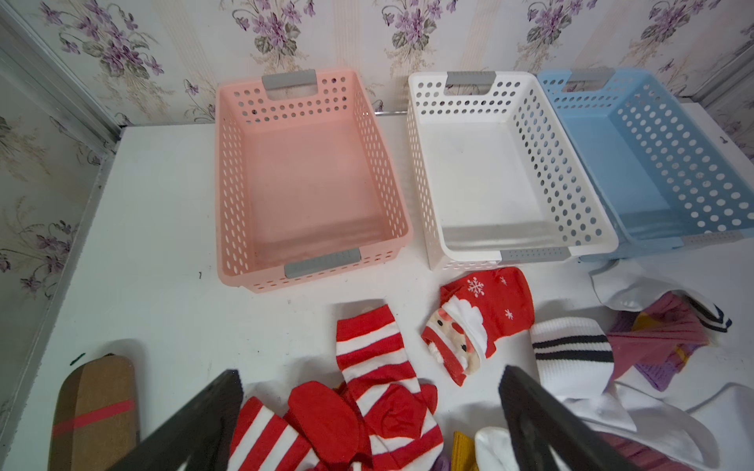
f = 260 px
To point right at the brown case at (96,407), I need to shift 26.5 cm to the left and 16.8 cm down.
In the pointing direction, the distance still to close between the jaws and the brown case at (96,407) is 9.3 cm.
